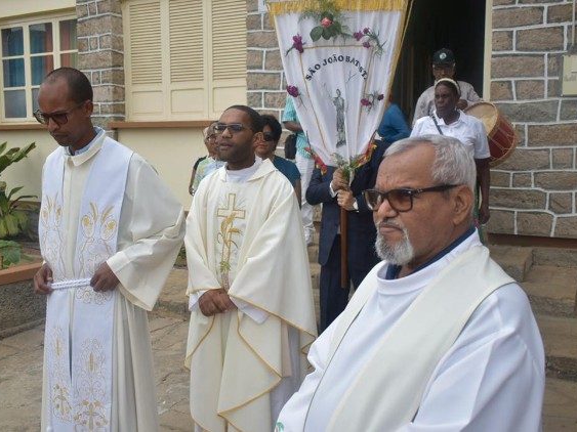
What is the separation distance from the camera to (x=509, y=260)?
20.1ft

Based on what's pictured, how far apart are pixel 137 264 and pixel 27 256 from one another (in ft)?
15.8

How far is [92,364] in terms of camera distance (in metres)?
3.07

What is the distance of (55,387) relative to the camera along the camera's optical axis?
314 centimetres

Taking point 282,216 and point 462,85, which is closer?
point 282,216

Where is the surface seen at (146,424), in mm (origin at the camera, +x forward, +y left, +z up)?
(3107, 680, -996)

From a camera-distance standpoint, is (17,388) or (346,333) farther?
(17,388)

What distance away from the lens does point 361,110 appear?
404 centimetres

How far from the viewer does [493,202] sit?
676 centimetres

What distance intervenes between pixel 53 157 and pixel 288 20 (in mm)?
1677

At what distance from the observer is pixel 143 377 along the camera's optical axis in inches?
124

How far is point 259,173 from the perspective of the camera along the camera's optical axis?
11.7 ft

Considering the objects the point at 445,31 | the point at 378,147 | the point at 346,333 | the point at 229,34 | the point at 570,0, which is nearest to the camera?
the point at 346,333

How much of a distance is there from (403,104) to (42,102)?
738cm

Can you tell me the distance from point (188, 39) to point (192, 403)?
6.62m

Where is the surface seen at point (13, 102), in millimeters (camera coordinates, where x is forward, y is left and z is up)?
(11352, 4808, 1983)

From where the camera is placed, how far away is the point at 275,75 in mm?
7944

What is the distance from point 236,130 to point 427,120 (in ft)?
7.98

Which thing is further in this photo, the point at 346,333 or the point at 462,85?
the point at 462,85

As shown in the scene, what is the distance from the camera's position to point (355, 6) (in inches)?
153

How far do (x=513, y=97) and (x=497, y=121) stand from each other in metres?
0.94

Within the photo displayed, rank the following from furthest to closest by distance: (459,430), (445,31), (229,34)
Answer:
(445,31) > (229,34) > (459,430)

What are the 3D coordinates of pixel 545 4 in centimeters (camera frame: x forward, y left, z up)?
(635, -248, 204)
